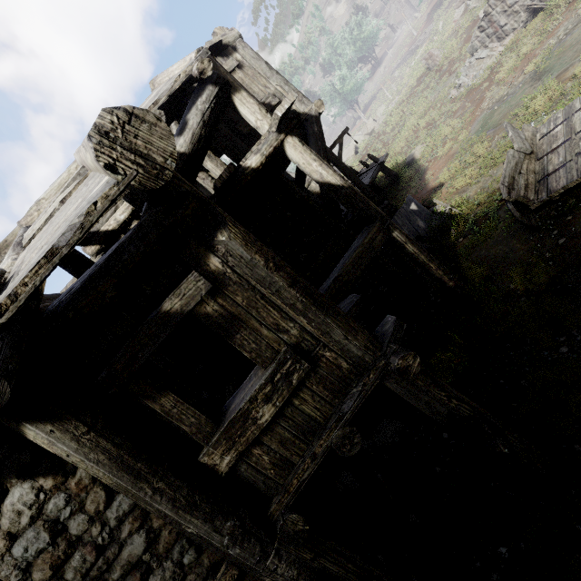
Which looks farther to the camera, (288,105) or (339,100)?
(339,100)

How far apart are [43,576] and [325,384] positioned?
3.02 metres

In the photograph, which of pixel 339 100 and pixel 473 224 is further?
pixel 339 100

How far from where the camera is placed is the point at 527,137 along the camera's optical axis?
6703mm

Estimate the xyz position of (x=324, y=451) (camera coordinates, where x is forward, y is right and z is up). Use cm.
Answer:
(301, 35, -167)

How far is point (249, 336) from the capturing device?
2936 millimetres

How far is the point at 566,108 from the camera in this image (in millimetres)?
6402

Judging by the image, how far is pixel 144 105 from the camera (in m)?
5.96

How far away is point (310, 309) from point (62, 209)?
3.77 meters

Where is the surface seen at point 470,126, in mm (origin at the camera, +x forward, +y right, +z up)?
(13016, 8074, 7342)

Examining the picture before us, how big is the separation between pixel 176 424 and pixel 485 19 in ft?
73.1

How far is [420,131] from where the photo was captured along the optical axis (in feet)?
65.2

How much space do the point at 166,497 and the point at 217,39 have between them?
9059 millimetres

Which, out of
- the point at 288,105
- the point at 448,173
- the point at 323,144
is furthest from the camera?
the point at 448,173

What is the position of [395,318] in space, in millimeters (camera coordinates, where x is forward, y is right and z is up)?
(3500, 1263, -334)

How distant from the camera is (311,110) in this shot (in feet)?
25.7

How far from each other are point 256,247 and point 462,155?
12859 millimetres

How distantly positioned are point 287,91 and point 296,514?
894 centimetres

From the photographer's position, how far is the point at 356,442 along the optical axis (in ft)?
10.0

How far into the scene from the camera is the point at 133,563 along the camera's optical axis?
8.77ft

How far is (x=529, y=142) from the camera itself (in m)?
6.61

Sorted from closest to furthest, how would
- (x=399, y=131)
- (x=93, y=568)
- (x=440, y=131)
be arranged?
1. (x=93, y=568)
2. (x=440, y=131)
3. (x=399, y=131)
